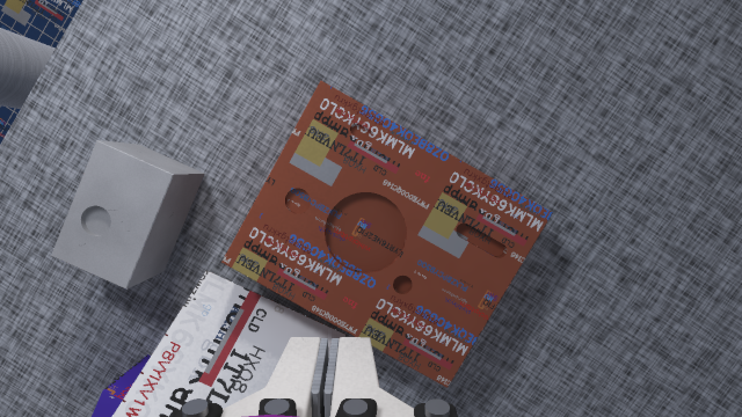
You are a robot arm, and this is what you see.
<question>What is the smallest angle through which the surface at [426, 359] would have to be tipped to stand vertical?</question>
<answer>Approximately 90°</answer>
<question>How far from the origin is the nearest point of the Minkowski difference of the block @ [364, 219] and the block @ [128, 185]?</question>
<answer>Approximately 0.04 m</answer>
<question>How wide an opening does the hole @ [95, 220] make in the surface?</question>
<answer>Approximately 0.02 m</answer>
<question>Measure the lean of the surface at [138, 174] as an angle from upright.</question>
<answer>Approximately 90°</answer>
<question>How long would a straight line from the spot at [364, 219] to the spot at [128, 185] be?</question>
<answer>Approximately 0.14 m</answer>
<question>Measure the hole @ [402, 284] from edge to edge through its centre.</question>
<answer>Approximately 0.01 m</answer>
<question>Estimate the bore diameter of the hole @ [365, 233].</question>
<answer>Approximately 0.05 m</answer>
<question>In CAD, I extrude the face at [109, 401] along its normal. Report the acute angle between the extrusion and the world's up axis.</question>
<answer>Approximately 1°</answer>
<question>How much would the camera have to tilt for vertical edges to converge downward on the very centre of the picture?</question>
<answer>Approximately 5°</answer>
